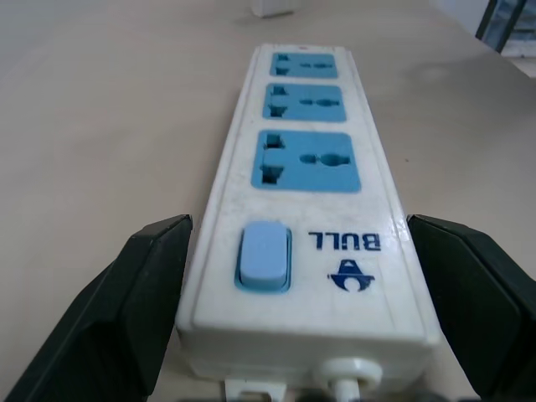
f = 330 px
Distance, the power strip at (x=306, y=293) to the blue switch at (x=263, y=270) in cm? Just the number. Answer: 1.1
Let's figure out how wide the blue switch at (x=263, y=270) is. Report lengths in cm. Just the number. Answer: 1.1
